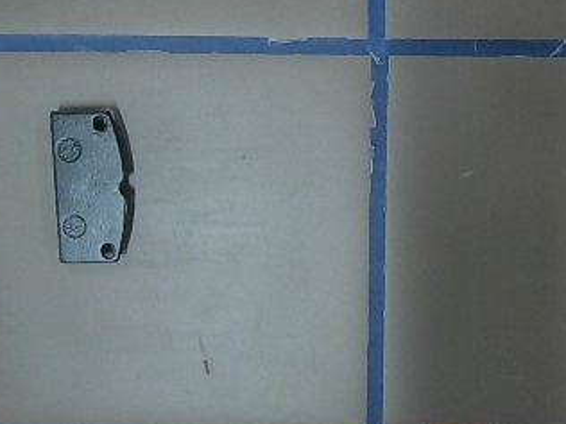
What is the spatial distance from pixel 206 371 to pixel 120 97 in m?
0.173

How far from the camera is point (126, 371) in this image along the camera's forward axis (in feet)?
1.731

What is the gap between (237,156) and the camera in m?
0.490

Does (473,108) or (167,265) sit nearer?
(473,108)

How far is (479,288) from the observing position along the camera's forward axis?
492 mm

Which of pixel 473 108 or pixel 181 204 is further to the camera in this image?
pixel 181 204

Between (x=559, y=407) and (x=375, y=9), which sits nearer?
(x=375, y=9)

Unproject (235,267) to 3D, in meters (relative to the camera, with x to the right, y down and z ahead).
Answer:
(-0.028, 0.033, 0.505)

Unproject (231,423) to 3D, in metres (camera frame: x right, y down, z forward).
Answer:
(-0.030, 0.129, 0.528)

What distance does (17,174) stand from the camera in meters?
0.507

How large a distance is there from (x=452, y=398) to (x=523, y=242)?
0.106m

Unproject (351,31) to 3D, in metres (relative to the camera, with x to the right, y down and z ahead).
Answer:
(0.039, -0.103, 0.467)

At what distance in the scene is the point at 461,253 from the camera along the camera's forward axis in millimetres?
488

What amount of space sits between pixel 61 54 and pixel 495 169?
258 millimetres

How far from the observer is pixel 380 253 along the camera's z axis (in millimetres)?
494

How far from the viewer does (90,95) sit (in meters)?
0.492

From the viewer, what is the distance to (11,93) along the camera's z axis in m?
0.497

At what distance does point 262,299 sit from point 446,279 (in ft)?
0.365

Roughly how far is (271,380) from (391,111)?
7.08 inches

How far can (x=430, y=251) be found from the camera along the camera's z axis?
0.490 metres

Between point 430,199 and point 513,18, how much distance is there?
0.376 ft
